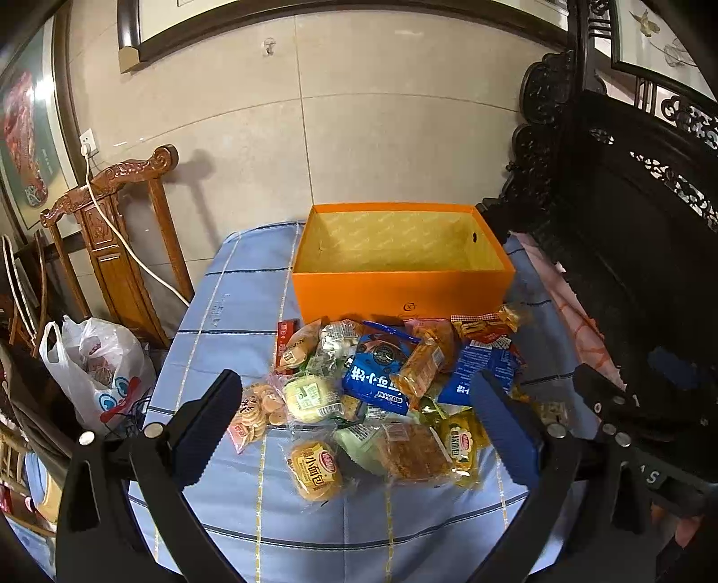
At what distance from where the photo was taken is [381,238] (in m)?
0.594

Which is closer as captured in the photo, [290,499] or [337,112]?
[290,499]

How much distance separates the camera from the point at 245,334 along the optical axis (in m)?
0.459

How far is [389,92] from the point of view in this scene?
0.454 meters

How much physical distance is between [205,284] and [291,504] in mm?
482

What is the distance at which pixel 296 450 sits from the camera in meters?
0.293

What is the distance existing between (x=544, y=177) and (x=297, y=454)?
0.713 meters

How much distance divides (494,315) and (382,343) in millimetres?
209

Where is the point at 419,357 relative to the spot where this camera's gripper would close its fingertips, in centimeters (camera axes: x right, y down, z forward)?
(8.0, 4.2, 20.4)

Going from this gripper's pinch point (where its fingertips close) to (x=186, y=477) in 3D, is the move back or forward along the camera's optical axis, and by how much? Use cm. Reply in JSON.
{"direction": "back", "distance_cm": 7.2}

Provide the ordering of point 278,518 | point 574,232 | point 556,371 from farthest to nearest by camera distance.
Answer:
point 574,232 → point 556,371 → point 278,518

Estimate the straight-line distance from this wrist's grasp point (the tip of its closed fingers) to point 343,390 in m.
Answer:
0.241

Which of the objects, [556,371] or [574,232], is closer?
[556,371]

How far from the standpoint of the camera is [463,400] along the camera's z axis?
29.1cm

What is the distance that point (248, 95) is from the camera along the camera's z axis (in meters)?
0.445

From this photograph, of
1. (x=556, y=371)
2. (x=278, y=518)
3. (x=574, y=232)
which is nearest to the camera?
(x=278, y=518)

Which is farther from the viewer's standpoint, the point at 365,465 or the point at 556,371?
the point at 556,371

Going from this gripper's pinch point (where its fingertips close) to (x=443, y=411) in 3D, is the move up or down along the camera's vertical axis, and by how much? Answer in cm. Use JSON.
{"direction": "down", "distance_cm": 10.2}

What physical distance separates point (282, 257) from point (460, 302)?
396 mm

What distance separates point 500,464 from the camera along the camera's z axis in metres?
0.281

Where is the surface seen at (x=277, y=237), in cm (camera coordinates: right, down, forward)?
(-19.7, -15.0, 66.1)

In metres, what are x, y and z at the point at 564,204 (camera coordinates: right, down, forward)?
(0.485, -0.214, 0.480)

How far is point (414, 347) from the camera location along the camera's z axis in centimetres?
36.8

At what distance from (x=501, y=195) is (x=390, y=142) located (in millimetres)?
276

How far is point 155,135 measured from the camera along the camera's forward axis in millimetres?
472

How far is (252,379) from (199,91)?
0.625 meters

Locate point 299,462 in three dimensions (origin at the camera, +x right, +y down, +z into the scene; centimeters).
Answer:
(-6.5, 19.2, 27.5)
